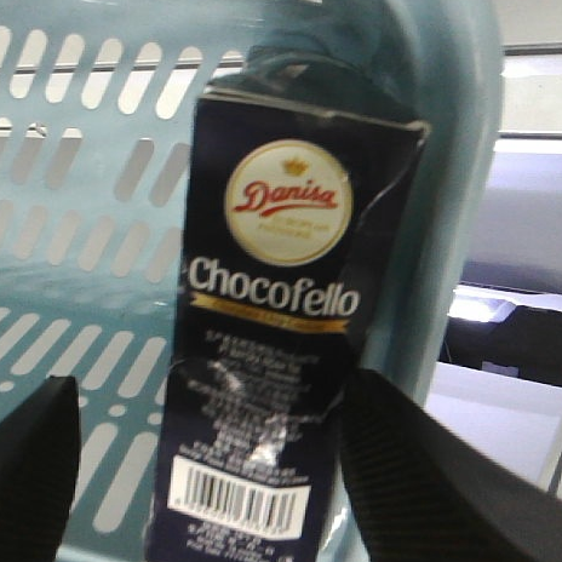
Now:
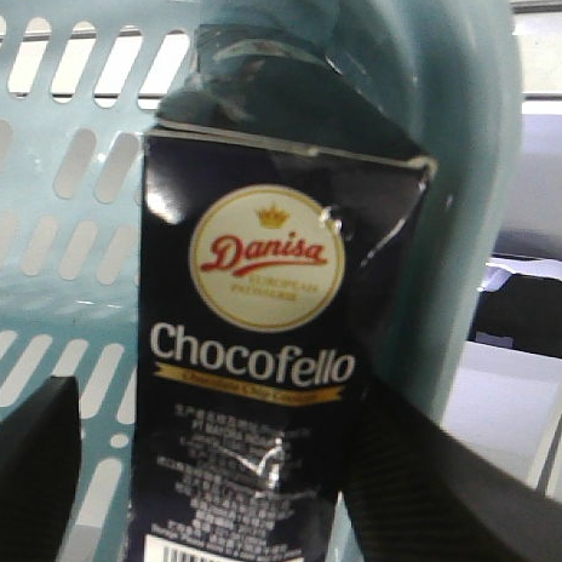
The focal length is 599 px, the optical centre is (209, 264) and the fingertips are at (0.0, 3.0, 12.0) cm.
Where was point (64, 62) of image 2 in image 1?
[132, 77]
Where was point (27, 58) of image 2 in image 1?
[100, 73]
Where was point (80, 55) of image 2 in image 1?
[146, 72]
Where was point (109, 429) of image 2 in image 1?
[148, 408]
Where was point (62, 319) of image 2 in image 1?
[111, 312]
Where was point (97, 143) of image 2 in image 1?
[155, 151]
